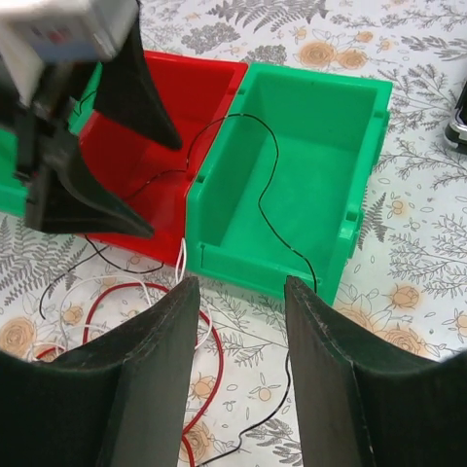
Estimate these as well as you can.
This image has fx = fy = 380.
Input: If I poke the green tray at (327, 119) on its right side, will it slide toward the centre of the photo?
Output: Yes.
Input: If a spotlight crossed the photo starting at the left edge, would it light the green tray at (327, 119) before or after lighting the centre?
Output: After.
